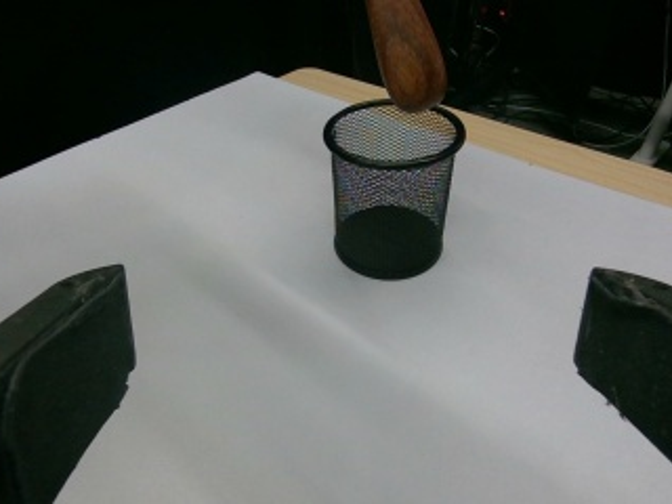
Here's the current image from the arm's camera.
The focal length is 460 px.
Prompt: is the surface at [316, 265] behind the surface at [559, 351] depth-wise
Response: yes

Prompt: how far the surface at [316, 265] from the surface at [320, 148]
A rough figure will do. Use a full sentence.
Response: The 3D distance between the surface at [316, 265] and the surface at [320, 148] comes to 0.18m.

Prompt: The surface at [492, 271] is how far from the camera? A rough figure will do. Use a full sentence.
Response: Along the camera's viewing axis, the surface at [492, 271] is 0.33m out.

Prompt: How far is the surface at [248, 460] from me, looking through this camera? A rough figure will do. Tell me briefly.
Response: The surface at [248, 460] is at a depth of 0.24m.

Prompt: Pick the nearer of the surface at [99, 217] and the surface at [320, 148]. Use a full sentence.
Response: Weighing the surface at [99, 217] against the surface at [320, 148] for camera distance, the nearer is the surface at [99, 217].

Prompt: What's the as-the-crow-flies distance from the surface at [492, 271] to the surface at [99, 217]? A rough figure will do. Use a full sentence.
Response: The distance of the surface at [492, 271] from the surface at [99, 217] is about 0.34m.

